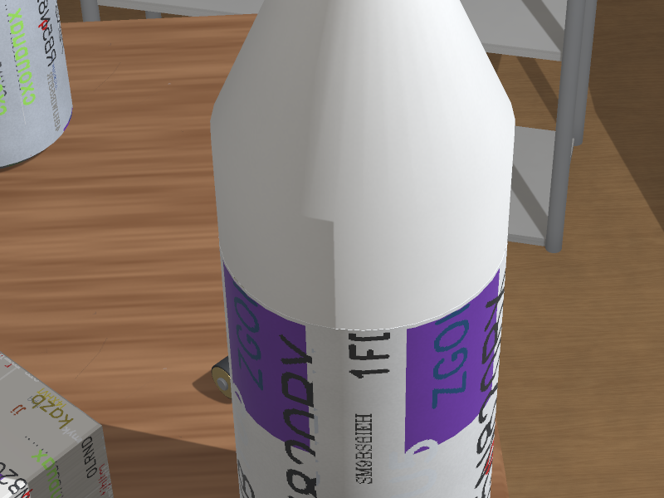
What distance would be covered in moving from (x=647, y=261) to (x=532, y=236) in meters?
0.13

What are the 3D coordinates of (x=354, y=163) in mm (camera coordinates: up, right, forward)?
(20, 5, 411)

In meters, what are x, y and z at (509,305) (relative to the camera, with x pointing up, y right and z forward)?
(-0.061, 0.193, 1.941)

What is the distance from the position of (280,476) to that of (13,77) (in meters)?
0.26

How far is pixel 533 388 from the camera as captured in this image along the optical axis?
1.85 meters

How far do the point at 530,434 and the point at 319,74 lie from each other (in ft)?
4.70

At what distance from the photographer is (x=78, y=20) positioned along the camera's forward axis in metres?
2.34

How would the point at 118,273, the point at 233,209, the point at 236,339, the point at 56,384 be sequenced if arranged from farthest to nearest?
1. the point at 118,273
2. the point at 56,384
3. the point at 236,339
4. the point at 233,209

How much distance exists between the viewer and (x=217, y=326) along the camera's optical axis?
65.3cm

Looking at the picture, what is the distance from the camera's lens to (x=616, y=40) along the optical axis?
7.510ft

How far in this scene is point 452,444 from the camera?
483mm

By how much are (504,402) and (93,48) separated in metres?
1.12

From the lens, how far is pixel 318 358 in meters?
0.45

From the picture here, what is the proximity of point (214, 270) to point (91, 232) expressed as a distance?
5.4 cm

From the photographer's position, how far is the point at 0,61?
2.228 feet

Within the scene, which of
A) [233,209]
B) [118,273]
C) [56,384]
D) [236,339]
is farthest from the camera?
[118,273]

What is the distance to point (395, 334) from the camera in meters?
0.44

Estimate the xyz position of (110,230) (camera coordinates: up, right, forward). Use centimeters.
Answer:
(0.7, -8.6, 69.2)

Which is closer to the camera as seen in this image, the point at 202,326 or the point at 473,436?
the point at 473,436

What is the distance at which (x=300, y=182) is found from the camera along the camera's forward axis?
0.42 meters

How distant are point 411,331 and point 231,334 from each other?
0.187ft

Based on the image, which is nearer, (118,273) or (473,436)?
(473,436)
